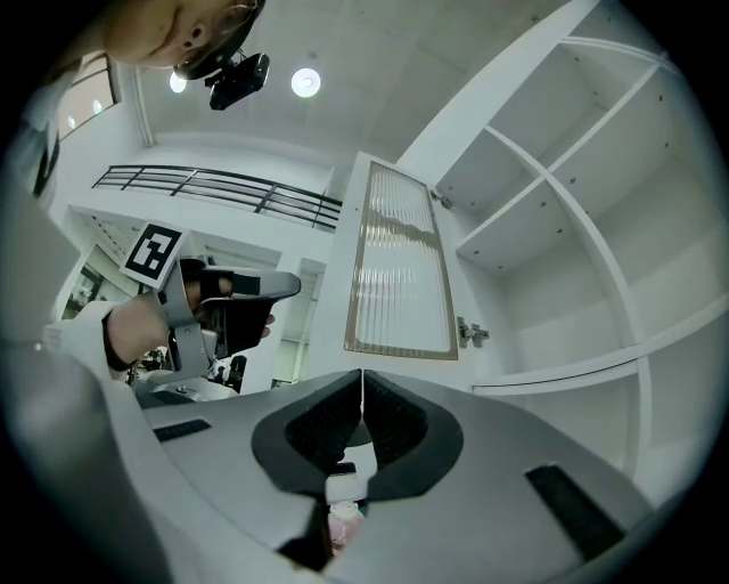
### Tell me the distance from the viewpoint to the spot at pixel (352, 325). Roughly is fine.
24 centimeters

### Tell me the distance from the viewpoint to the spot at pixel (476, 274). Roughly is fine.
41 centimeters

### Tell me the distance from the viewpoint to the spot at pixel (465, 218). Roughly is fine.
54 centimeters

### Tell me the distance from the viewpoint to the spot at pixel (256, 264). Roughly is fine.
230 centimeters

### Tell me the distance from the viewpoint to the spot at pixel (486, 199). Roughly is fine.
54 centimeters

